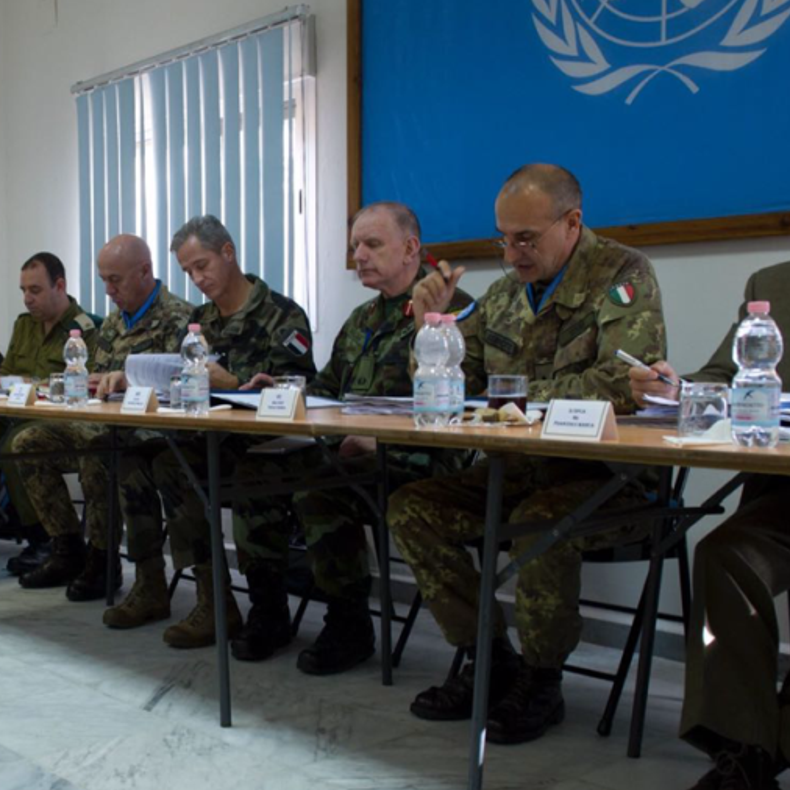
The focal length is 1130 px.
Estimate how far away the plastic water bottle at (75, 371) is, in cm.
305.3
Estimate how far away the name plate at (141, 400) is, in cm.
259.6
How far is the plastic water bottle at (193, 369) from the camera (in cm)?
248.0
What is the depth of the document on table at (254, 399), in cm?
246.9
